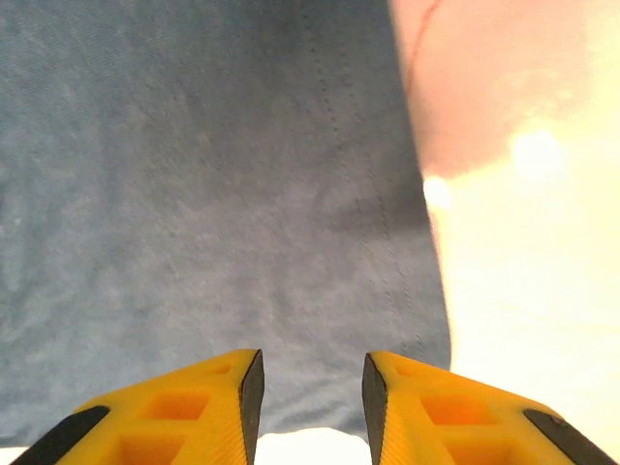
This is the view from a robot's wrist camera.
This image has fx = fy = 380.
Prompt: Find the distance between the hem at pixel column 396, row 271 and the camera. Answer in cm.
Response: about 12.7 cm

Prompt: Find the distance between point column 594, row 29 and the camera. Answer in cm.
Response: about 8.1 cm

Prompt: Find the distance between point column 507, row 24 and the camera. Answer in cm.
Response: about 8.3 cm

